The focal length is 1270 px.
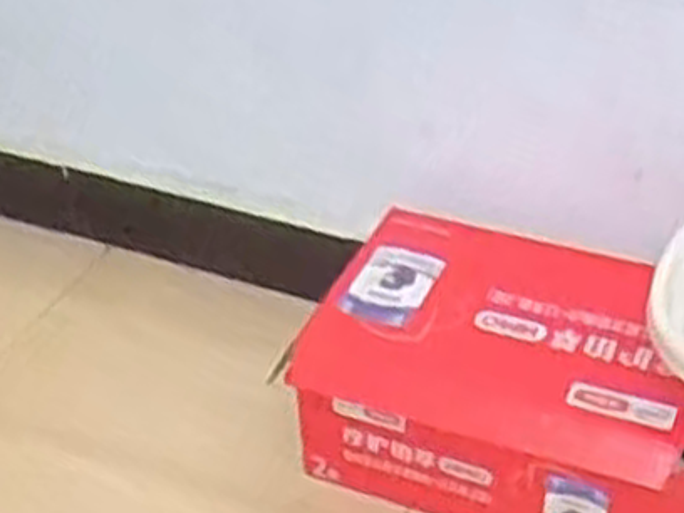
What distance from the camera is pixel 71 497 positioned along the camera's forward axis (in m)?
1.406

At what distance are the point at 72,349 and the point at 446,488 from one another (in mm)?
545

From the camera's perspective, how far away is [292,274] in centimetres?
168.4

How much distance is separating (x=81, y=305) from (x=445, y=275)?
21.98 inches

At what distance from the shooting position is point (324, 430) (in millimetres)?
1370

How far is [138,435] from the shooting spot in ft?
4.847

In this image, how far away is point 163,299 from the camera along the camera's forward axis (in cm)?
167.6

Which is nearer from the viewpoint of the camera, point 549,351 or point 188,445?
point 549,351

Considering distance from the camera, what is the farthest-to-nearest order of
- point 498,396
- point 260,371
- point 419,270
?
point 260,371
point 419,270
point 498,396

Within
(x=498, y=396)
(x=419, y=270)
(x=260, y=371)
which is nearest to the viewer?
(x=498, y=396)

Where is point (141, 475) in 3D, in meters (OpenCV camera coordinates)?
(-0.227, 0.248, 1.427)

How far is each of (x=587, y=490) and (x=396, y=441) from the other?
20.8 cm

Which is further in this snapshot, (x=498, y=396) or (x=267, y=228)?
(x=267, y=228)

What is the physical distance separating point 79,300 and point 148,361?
18.6cm

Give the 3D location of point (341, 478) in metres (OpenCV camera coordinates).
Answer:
(-0.001, 0.246, 1.402)

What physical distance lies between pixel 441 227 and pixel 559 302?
0.177 m

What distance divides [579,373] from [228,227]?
57.4 centimetres

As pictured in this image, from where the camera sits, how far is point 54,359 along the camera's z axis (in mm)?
1613

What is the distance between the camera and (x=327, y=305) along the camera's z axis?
1376 mm

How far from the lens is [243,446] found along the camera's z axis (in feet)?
4.798

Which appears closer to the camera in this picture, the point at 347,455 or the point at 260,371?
the point at 347,455

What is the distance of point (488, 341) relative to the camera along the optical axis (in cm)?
132.5

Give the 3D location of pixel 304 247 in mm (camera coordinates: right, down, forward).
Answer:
(-48, -12, 1617)
